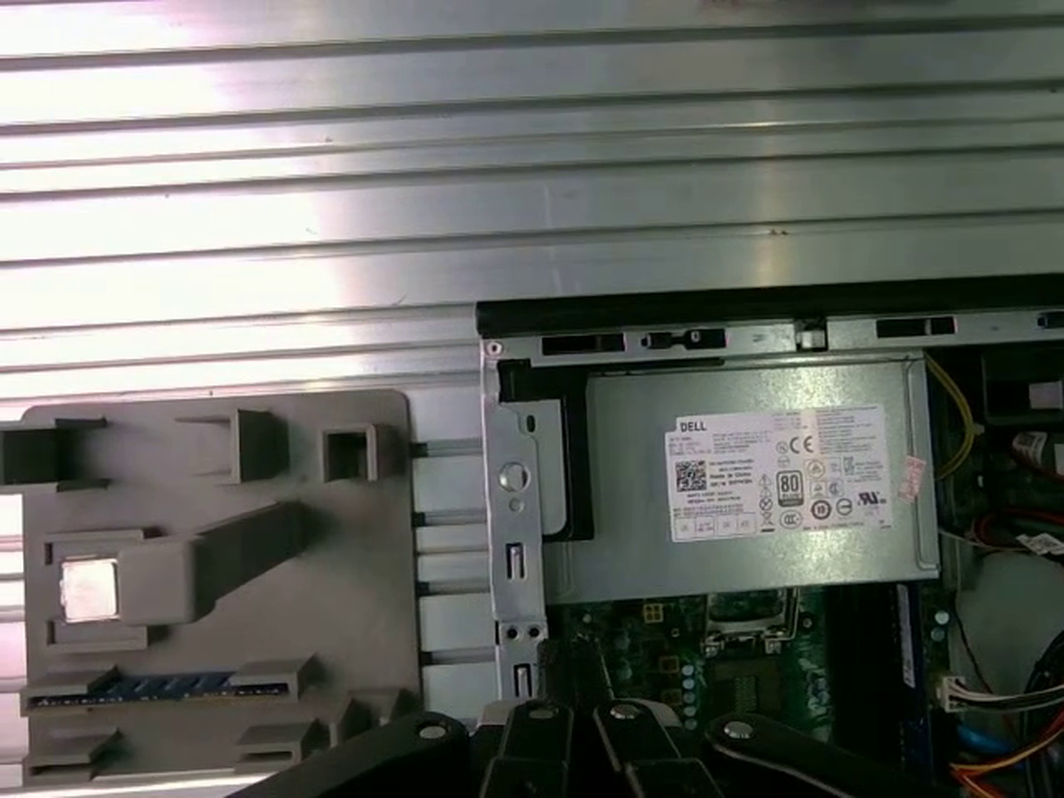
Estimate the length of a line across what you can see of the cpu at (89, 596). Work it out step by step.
Actual size ≈ 3.3 cm
Opposite edges: (88, 559), (90, 620)
Size in the image = √((90 − 88)² + (620 − 559)²) = 61 px
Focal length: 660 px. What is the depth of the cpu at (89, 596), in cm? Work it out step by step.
Distance from the camera = focal length × actual size ÷ size in the image = 660 × 3.3 ÷ 61 = 35.7 cm
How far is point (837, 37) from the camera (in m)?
0.395
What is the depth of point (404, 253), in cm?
38.5
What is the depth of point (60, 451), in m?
0.366
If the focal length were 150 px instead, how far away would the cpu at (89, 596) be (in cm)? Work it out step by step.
Distance from the camera = focal length × actual size ÷ size in the image = 150 × 3.3 ÷ 61 = 8.1 cm
